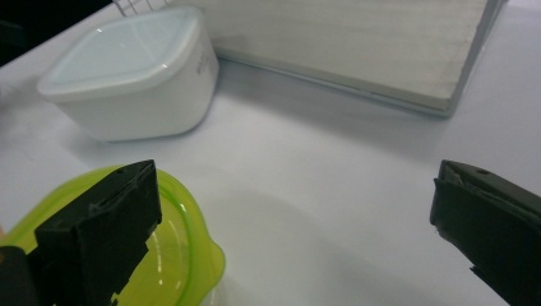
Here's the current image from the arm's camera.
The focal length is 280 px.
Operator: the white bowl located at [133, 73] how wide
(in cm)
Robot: 13.6 cm
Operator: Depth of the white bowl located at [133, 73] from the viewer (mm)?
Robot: 187 mm
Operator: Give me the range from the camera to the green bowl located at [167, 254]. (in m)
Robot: 0.164 m
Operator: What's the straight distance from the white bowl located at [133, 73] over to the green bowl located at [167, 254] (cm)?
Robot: 12.1 cm
